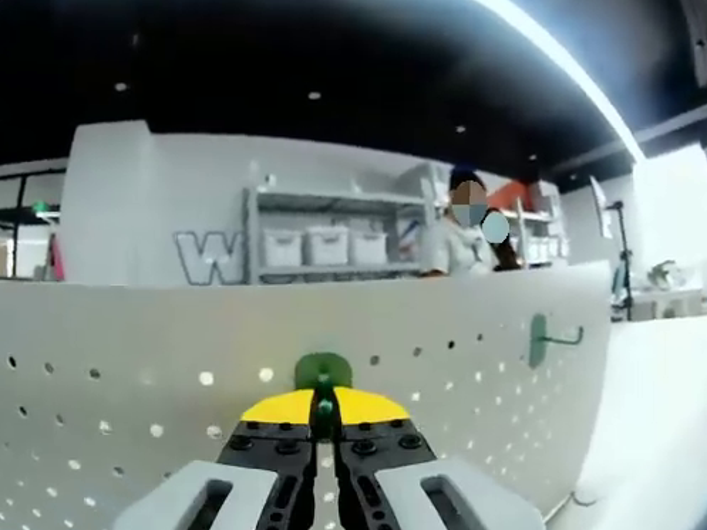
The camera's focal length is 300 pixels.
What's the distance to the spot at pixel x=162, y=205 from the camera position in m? Approx. 2.16 m.
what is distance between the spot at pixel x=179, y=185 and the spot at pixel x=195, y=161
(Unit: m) Approx. 0.27 m.
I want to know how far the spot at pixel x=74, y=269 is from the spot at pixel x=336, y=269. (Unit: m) Approx. 2.12 m.
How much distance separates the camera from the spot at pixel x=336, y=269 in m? Approx. 2.19 m.
